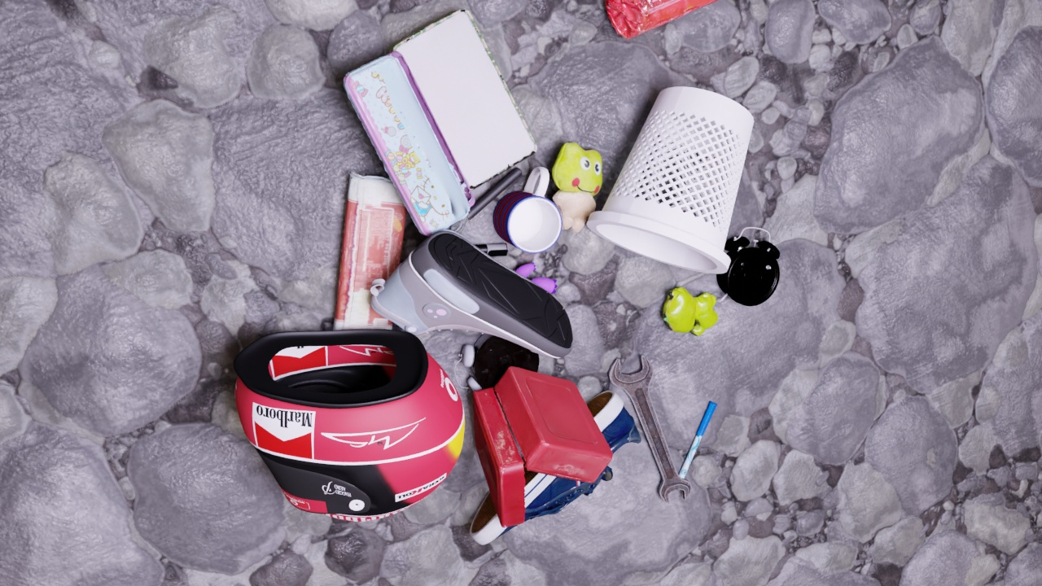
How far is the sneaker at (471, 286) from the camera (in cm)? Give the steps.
Opposite edges: (404, 259), (560, 358)
True size across the view ≈ 24.0 cm
Size in pixels = √((560 - 404)² + (358 - 259)²) = 185 px
Focal length ≈ 750 px
Depth = focal length × true size / size in pixels = 750 × 24.0 / 185 = 97.3 cm
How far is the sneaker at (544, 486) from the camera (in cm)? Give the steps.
Opposite edges: (481, 545), (627, 410)
True size across the view ≈ 29.2 cm
Size in pixels = √((627 - 481)² + (545 - 410)²) = 199 px
Depth = focal length × true size / size in pixels = 750 × 29.2 / 199 = 110.1 cm
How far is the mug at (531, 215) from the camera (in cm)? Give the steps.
Opposite edges: (536, 167), (536, 253)
True size across the view ≈ 11.5 cm
Size in pixels = 253 - 167 = 86 px
Depth = focal length × true size / size in pixels = 750 × 11.5 / 86 = 100.3 cm
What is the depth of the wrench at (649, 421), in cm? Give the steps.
Opposite edges: (620, 358), (667, 500)
True size across the view ≈ 23.4 cm
Size in pixels = √((667 - 620)² + (500 - 358)²) = 150 px
Depth = focal length × true size / size in pixels = 750 × 23.4 / 150 = 117.0 cm
